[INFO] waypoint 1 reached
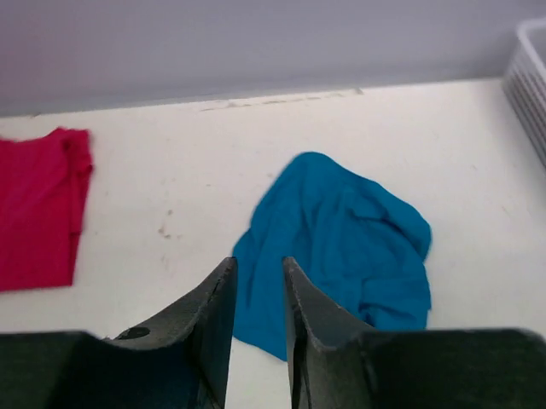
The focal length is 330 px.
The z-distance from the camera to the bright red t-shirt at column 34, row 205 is 45.0 centimetres.
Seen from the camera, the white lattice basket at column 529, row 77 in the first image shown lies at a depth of 54.6 centimetres.
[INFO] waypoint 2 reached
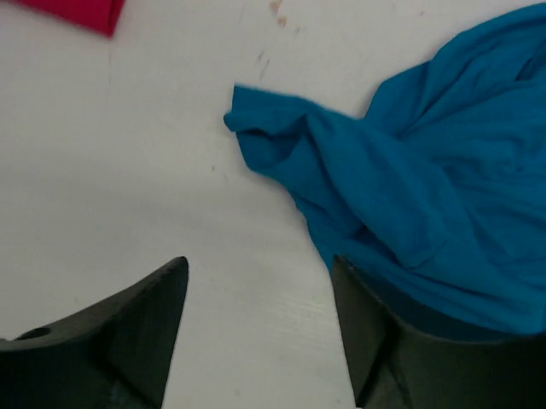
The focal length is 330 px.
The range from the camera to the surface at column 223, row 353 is 27.8 centimetres.
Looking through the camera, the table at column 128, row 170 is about 27.4 centimetres away.
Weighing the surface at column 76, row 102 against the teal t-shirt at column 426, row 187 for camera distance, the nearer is the teal t-shirt at column 426, row 187.
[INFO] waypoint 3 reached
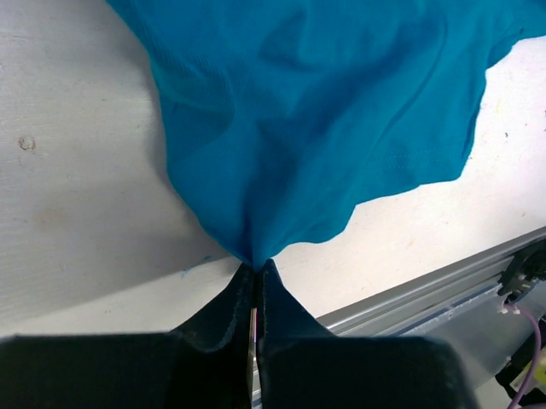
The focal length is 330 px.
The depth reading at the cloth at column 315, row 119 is 12.1 centimetres.
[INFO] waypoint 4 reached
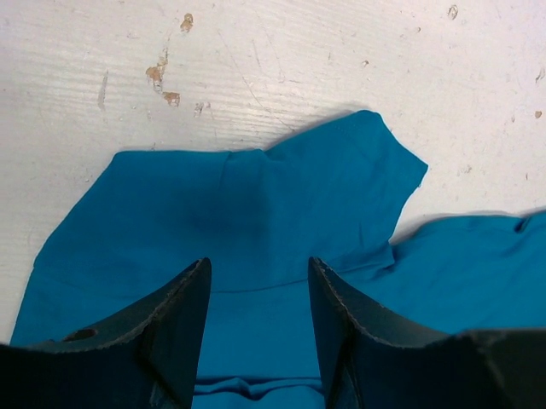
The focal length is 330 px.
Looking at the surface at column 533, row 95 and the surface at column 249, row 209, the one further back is the surface at column 533, row 95.
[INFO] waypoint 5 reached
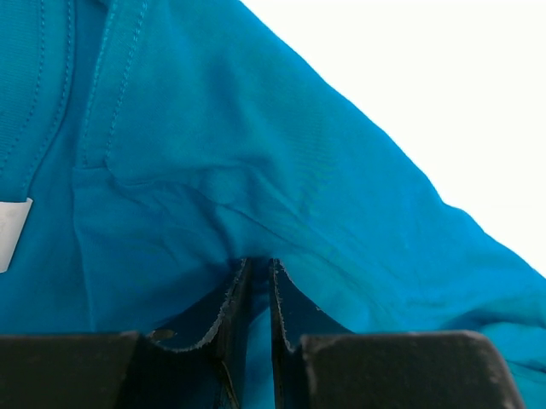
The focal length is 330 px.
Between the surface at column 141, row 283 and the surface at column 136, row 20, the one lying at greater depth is the surface at column 141, row 283.
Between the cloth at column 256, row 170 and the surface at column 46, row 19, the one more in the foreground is the surface at column 46, row 19.
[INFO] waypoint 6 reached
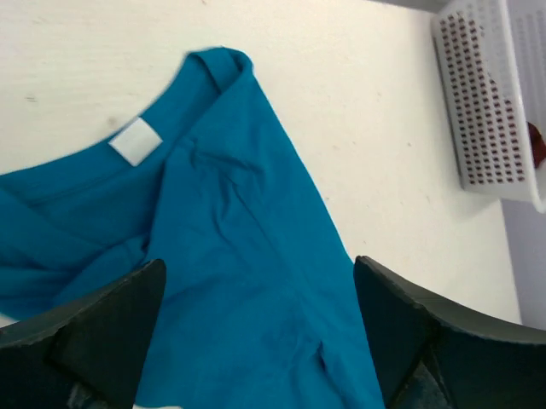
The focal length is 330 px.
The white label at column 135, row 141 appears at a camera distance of 22.4 centimetres.
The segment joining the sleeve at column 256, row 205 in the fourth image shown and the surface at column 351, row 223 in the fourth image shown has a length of 6.7 centimetres.
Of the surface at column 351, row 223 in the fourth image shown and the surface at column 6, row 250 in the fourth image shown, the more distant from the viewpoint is the surface at column 351, row 223 in the fourth image shown.
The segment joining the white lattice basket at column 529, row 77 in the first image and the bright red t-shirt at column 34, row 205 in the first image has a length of 78.7 centimetres.
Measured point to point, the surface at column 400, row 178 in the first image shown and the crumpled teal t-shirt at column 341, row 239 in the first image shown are 15.5 centimetres apart.
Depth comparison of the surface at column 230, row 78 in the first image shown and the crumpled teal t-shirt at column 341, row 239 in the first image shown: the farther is the surface at column 230, row 78 in the first image shown.
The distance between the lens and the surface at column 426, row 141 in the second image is 24.4 centimetres.
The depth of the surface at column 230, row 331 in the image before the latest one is 8.3 centimetres.
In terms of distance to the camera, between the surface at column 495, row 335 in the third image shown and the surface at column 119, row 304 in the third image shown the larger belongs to the surface at column 495, row 335 in the third image shown.
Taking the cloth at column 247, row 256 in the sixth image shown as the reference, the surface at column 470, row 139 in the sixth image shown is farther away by 21.8 centimetres.
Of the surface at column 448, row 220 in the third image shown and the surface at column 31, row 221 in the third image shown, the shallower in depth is the surface at column 31, row 221 in the third image shown.
